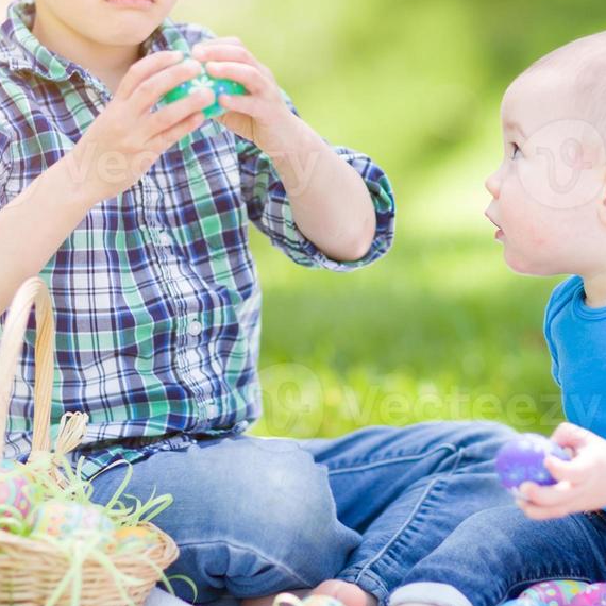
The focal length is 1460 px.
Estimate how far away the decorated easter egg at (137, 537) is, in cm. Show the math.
Edge pixels: (113, 536), (167, 540)
Actual size ≈ 7.9 cm
Size in the image = √((167 − 113)² + (540 − 536)²) = 54 px
Depth = focal length × actual size / size in the image = 1460 × 7.9 / 54 = 213.6 cm
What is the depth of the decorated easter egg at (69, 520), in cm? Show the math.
Edge pixels: (34, 521), (114, 525)
Actual size ≈ 11.4 cm
Size in the image = √((114 − 34)² + (525 − 521)²) = 80 px
Depth = focal length × actual size / size in the image = 1460 × 11.4 / 80 = 208.1 cm
